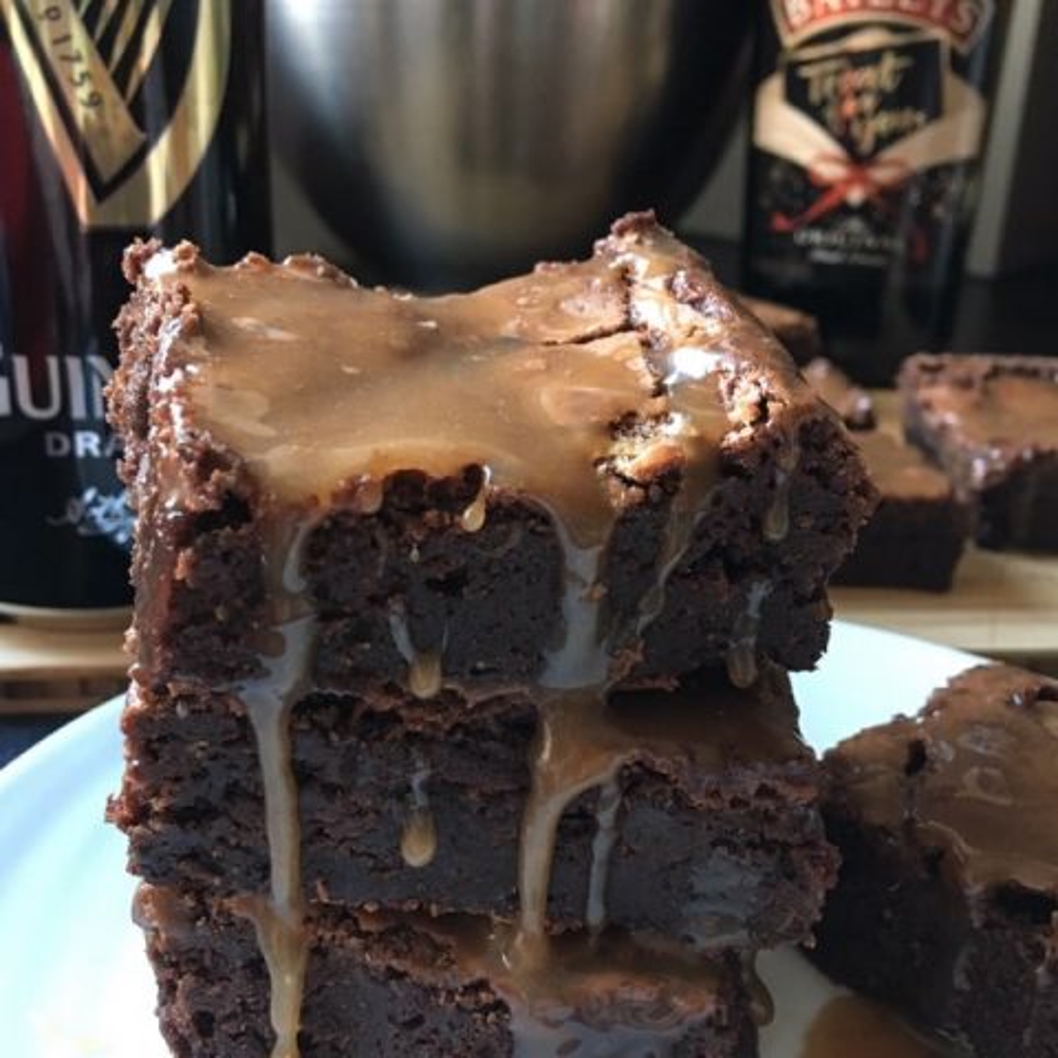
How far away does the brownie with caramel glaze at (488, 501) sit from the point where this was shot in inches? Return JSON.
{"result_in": 7.7}

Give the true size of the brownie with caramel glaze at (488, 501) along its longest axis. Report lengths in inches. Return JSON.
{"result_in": 2.4}

